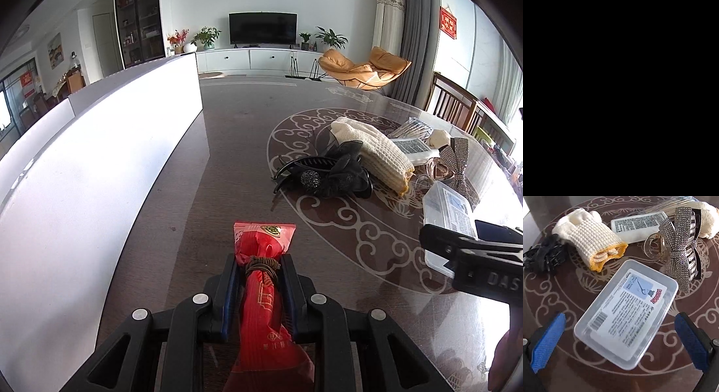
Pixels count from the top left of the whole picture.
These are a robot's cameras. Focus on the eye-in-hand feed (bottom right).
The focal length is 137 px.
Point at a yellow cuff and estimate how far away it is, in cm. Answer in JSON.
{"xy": [592, 237], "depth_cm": 15.3}
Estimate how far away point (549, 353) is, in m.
0.074
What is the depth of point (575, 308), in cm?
14.3
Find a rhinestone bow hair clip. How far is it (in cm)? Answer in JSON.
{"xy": [679, 255], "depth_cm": 12.5}
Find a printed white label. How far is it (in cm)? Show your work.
Location: (627, 310)
Opposite edges: (606, 298), (650, 326)
Size in the image = sqrt((650 - 606)^2 + (326 - 298)^2) = 52 px
Actual size ≈ 4.3 cm
Depth = focal length * actual size / size in the image = 137 * 4.3 / 52 = 11.3 cm
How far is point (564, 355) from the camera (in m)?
0.115
